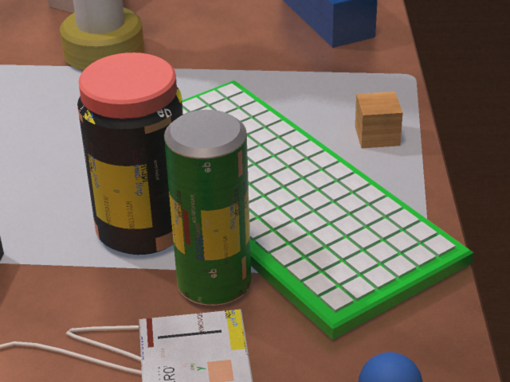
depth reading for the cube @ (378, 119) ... 0.881m
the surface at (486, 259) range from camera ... 2.151m
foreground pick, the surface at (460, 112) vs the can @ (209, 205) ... the can @ (209, 205)
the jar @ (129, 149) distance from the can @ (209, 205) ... 0.079m
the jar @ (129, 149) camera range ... 0.728m
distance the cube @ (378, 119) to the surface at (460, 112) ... 1.752m
